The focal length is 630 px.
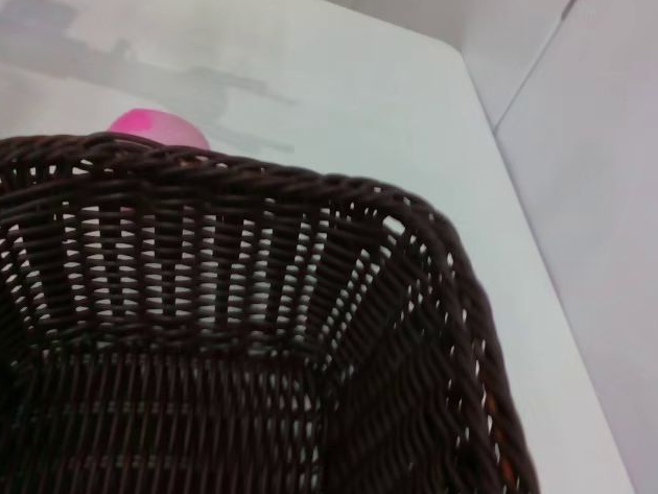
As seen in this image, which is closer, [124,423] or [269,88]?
[124,423]

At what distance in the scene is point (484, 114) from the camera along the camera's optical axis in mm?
691

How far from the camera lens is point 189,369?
334 mm

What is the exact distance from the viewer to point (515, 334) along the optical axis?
45.7 cm

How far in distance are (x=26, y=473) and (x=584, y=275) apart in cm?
37.5

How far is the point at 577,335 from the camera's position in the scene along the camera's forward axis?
0.460 meters

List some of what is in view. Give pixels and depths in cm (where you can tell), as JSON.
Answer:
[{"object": "basket", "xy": [256, 307], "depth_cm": 33.4}, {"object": "peach", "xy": [157, 128]}]

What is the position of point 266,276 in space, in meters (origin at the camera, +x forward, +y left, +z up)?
(0.320, 0.031, -0.015)

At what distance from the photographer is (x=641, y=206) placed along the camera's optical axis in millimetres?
417

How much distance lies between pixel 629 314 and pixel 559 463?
0.106 m

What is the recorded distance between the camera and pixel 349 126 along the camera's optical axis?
0.589 metres

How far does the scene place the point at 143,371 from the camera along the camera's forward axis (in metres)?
0.325

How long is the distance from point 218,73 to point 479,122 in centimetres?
28.0

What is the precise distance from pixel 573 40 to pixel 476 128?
0.492 ft

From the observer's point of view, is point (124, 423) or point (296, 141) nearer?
point (124, 423)

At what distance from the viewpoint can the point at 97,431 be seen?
29.7cm

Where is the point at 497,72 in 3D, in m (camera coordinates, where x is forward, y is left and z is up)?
(0.665, -0.177, 0.183)
